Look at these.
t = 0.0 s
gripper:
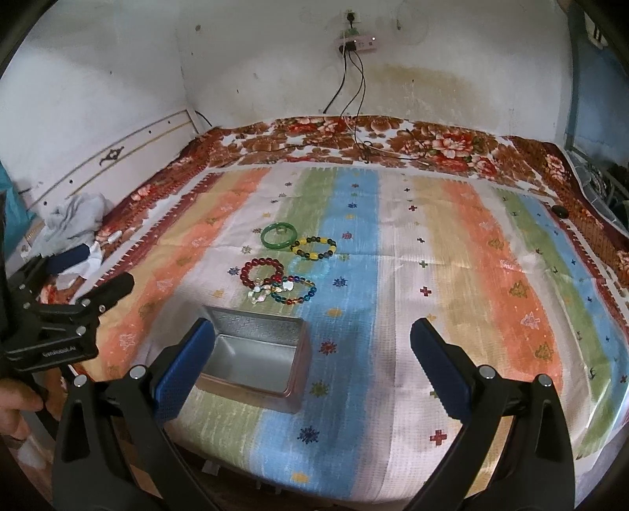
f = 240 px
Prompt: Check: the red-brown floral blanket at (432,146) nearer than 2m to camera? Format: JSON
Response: {"value": true}

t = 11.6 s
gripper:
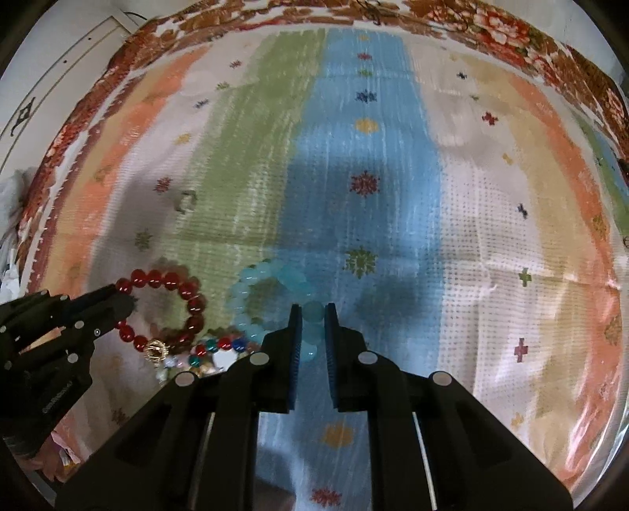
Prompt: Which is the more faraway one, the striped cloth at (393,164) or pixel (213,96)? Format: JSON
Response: {"value": "pixel (213,96)"}

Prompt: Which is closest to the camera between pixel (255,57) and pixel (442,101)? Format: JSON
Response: {"value": "pixel (442,101)"}

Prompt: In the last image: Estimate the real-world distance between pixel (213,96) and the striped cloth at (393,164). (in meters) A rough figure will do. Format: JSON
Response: {"value_m": 0.24}

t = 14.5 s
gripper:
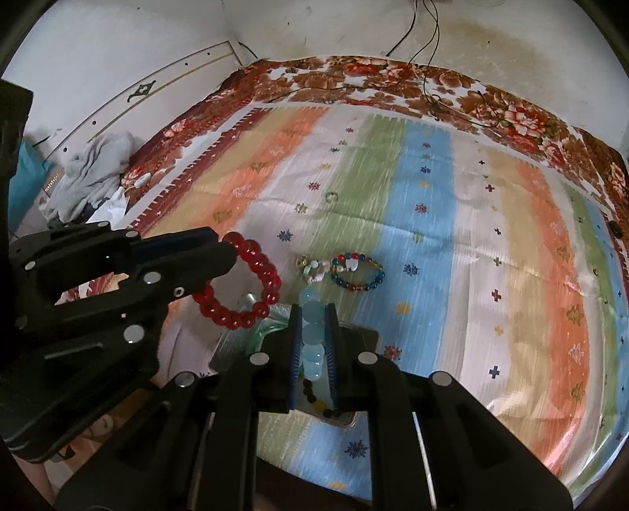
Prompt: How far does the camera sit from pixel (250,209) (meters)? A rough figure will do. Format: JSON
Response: {"value_m": 0.41}

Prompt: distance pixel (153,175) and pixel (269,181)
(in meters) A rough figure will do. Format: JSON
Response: {"value_m": 0.36}

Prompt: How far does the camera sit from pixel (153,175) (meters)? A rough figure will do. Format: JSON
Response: {"value_m": 0.52}

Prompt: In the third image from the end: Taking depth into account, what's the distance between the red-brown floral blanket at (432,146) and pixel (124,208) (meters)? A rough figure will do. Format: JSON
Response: {"value_m": 1.22}

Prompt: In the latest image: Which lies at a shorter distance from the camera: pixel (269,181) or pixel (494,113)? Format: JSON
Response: {"value": "pixel (269,181)"}

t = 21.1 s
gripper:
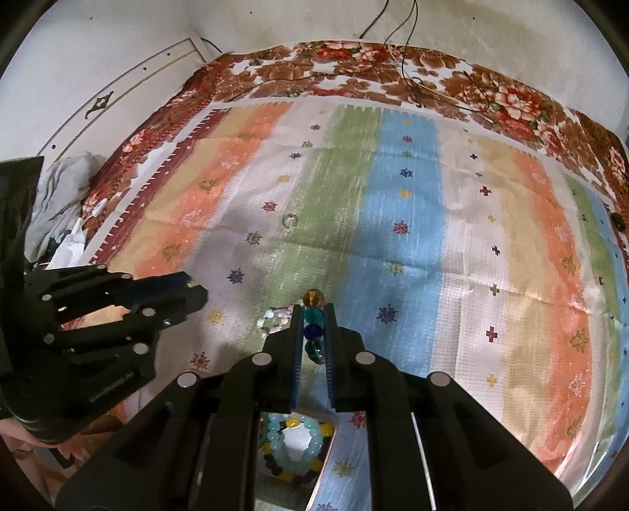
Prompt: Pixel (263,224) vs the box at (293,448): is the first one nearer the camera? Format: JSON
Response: {"value": false}

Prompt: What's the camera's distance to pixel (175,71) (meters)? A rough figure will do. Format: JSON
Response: {"value_m": 0.71}

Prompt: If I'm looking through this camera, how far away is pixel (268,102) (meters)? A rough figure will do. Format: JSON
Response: {"value_m": 0.55}

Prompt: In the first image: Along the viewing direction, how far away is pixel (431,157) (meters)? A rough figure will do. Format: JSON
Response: {"value_m": 0.78}

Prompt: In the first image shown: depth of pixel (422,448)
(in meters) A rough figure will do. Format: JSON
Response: {"value_m": 0.18}

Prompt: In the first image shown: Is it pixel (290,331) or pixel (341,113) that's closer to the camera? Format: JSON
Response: {"value": "pixel (290,331)"}

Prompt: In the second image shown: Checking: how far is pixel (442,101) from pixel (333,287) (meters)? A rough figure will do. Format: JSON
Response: {"value_m": 0.24}

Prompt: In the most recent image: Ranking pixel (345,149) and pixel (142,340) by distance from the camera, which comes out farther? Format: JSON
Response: {"value": "pixel (345,149)"}

